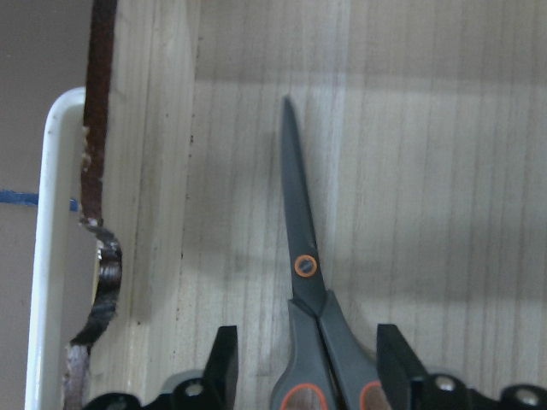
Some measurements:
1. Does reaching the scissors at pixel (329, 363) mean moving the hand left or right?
Right, judging by the image.
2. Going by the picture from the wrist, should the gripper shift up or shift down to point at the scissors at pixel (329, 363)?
Should be down.
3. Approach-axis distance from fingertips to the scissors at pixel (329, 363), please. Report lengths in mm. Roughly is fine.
Approx. 33 mm.
